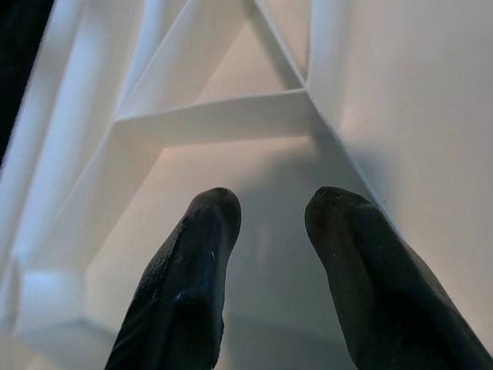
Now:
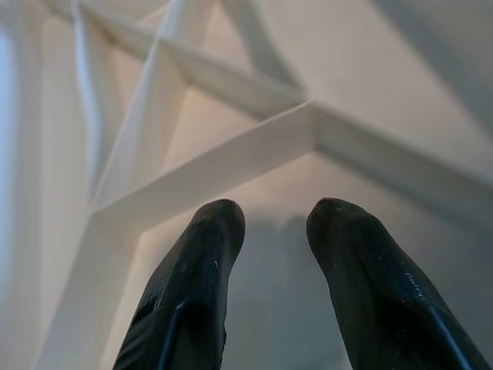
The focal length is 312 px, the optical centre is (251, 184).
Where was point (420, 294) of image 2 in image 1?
on the gripper
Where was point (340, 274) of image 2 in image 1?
on the gripper
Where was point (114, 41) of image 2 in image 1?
out of view
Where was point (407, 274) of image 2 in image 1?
on the gripper
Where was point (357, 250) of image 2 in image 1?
on the gripper
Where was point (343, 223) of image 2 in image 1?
on the gripper
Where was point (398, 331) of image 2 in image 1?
on the gripper
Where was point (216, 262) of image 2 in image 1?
on the gripper
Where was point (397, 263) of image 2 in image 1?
on the gripper
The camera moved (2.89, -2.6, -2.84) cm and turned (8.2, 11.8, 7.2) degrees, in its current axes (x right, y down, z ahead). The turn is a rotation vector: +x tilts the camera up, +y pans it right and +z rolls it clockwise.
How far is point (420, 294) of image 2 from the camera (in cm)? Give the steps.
In image 1: it moves with the camera, so can't triangulate
Estimated depth ≈ 5.8 cm
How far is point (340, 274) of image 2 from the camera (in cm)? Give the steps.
In image 1: it moves with the camera, so can't triangulate
Estimated depth ≈ 7.8 cm
